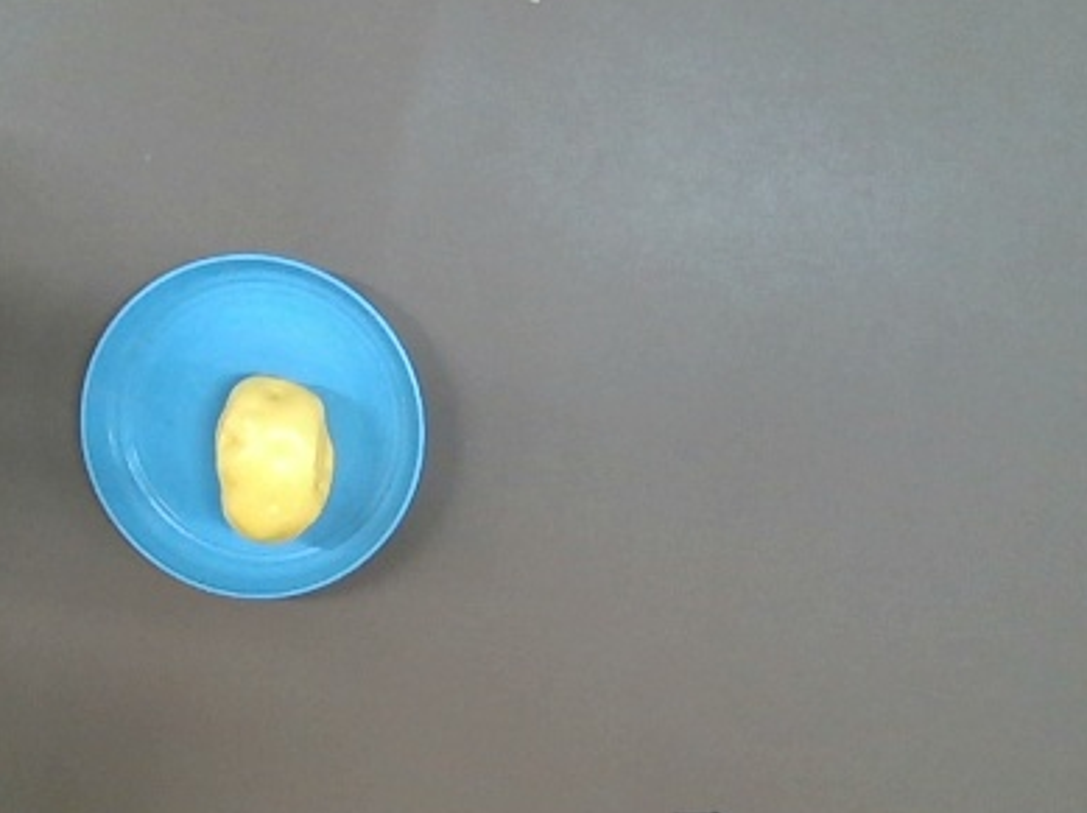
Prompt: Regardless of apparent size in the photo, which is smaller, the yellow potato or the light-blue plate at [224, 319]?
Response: yellow potato

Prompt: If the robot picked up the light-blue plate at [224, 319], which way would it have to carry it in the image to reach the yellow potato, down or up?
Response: down

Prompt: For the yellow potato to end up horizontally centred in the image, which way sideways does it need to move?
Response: right

